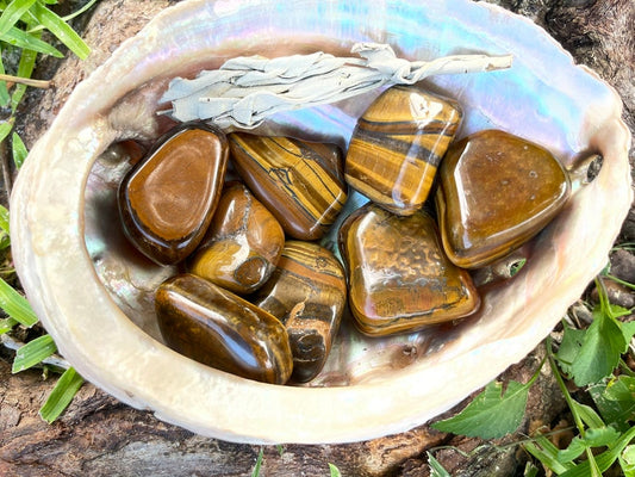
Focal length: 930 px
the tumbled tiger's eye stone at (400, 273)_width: 0.028 m.
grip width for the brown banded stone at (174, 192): 0.020 m.
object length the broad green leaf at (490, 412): 0.025 m.
